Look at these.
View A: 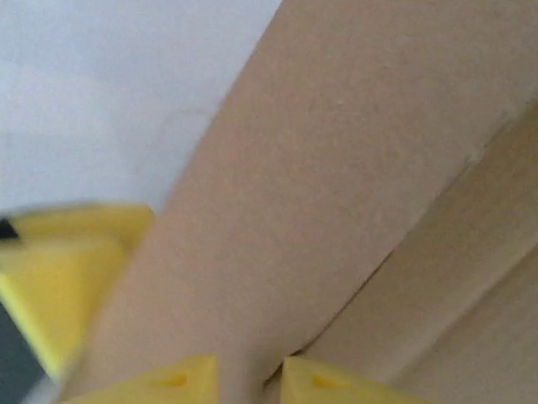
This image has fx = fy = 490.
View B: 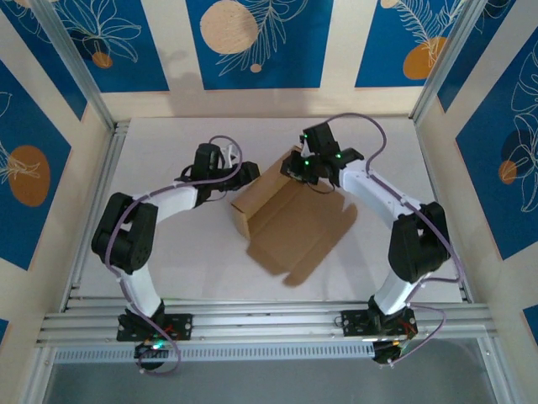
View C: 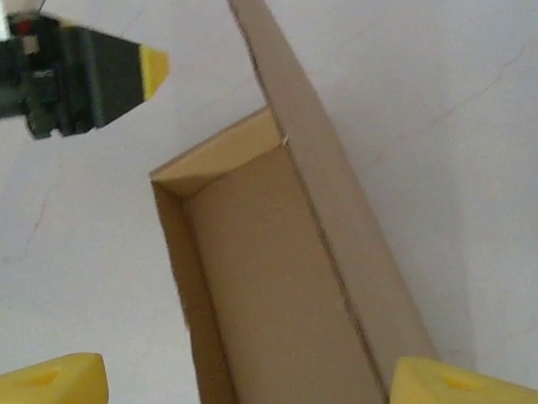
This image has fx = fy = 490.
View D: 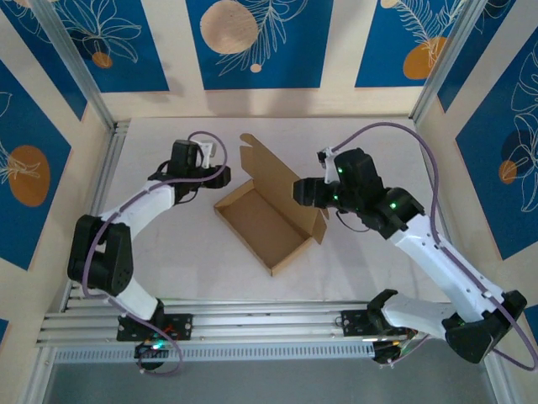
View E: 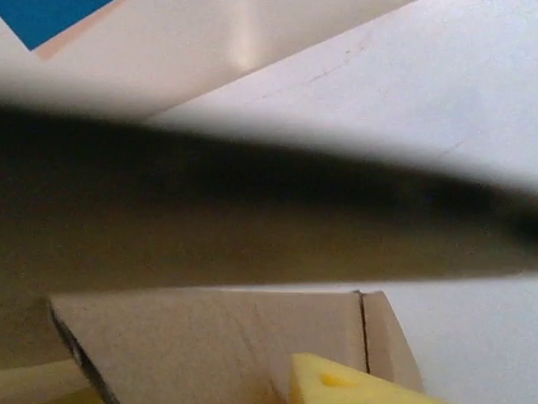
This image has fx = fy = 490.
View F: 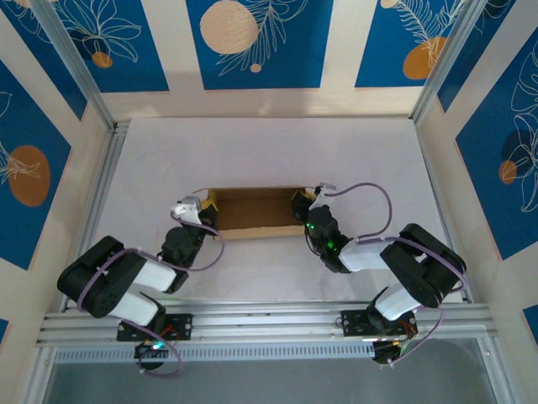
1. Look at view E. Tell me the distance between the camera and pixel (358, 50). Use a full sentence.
The image puts pixel (358, 50) at a depth of 43.6 centimeters.
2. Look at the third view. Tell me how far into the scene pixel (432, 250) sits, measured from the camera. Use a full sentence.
From the lens, pixel (432, 250) is about 36.0 centimeters away.
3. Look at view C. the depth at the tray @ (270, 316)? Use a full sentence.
The image puts the tray @ (270, 316) at a depth of 39.1 centimeters.
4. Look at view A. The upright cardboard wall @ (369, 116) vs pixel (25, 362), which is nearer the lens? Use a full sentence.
For the upright cardboard wall @ (369, 116) versus pixel (25, 362), closer to the camera is the upright cardboard wall @ (369, 116).
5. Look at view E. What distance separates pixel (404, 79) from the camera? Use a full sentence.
The camera depth at pixel (404, 79) is 36.9 centimeters.
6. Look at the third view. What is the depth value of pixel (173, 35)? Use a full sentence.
The z-distance from the camera to pixel (173, 35) is 55.3 centimeters.
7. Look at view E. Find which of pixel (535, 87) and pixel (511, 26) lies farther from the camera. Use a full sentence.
Between pixel (511, 26) and pixel (535, 87), the one that lies farther from the camera is pixel (511, 26).
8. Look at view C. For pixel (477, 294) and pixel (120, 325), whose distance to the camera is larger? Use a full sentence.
Seen from the camera, of pixel (477, 294) and pixel (120, 325) the further one is pixel (120, 325).
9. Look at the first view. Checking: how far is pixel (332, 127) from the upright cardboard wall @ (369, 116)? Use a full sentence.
The direct distance between pixel (332, 127) and the upright cardboard wall @ (369, 116) works out to 0.7 centimeters.
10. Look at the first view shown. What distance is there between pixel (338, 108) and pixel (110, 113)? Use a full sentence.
The distance separating pixel (338, 108) and pixel (110, 113) is roughly 31.3 centimeters.
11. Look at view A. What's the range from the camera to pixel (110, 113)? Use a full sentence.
Pixel (110, 113) appears at a camera distance of 37.0 centimeters.
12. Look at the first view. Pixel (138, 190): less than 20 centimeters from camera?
no
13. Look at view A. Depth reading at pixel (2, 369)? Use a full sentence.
From where the picture was taken, pixel (2, 369) is about 13.1 centimeters away.
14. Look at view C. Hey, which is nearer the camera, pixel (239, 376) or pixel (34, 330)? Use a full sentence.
Of pixel (34, 330) and pixel (239, 376), the one nearer the lens is pixel (239, 376).
